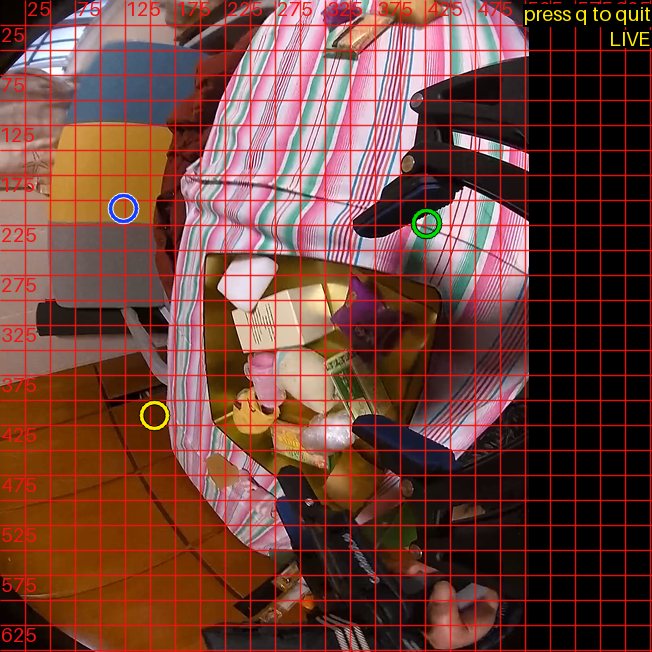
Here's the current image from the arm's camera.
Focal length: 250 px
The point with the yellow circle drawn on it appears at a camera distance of 42.0 in.
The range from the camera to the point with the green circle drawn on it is 6.8 in.
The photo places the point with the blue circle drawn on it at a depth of 27.2 in.
